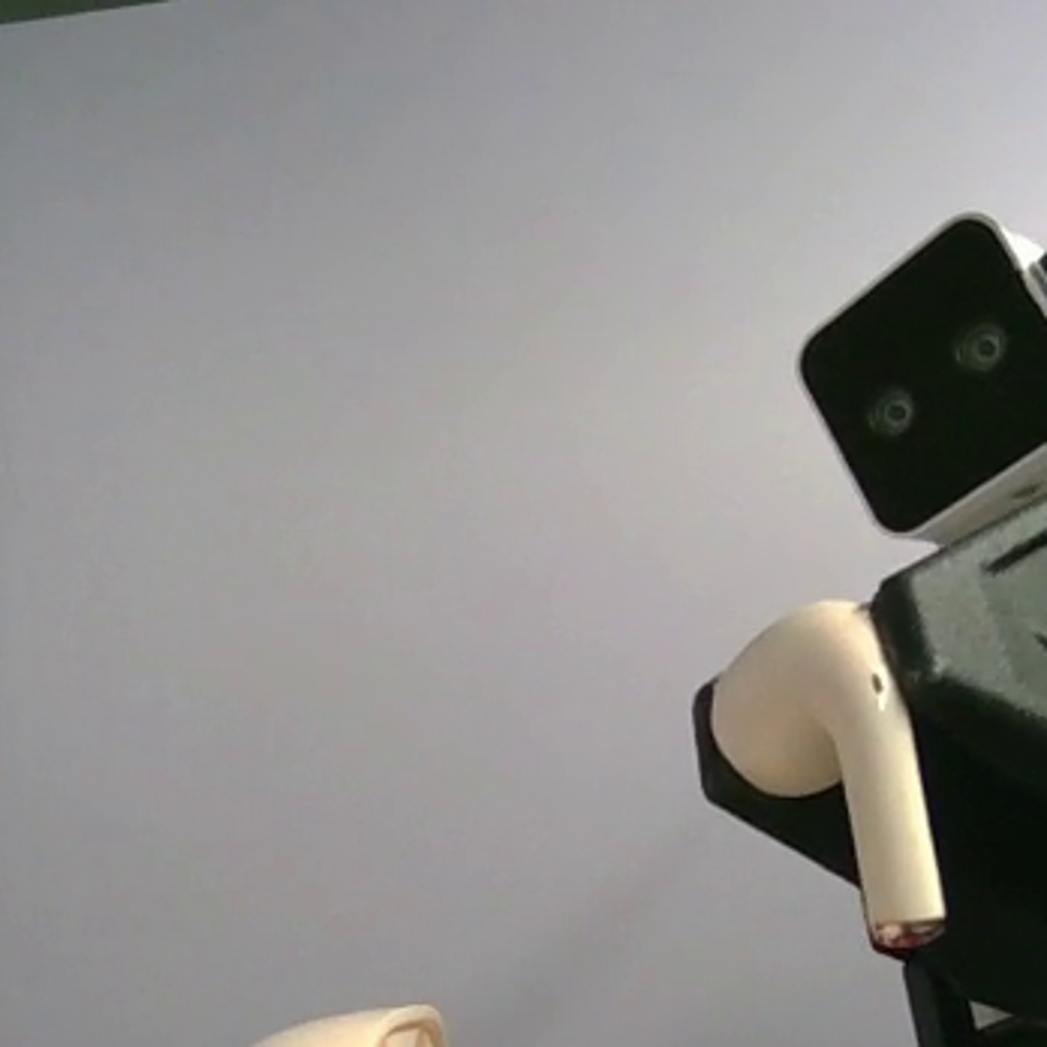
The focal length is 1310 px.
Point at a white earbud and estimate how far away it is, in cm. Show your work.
Location: (825, 729)
Edge pixels: (772, 628), (900, 955)
Span in the image = √((900 - 772)² + (955 - 628)²) = 351 px
Actual span ≈ 3.0 cm
Depth = focal length · actual span / span in the image = 1310 · 3.0 / 351 = 11.2 cm
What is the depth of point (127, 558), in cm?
73.5
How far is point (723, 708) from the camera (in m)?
0.118
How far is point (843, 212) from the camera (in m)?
0.667
